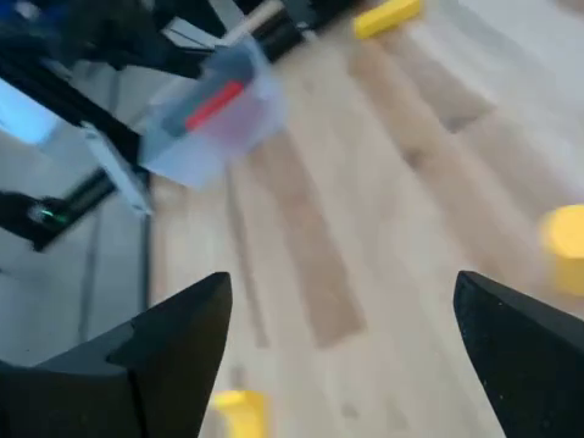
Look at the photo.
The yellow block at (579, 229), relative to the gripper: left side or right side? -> right
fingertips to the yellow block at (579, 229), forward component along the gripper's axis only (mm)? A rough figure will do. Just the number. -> 85
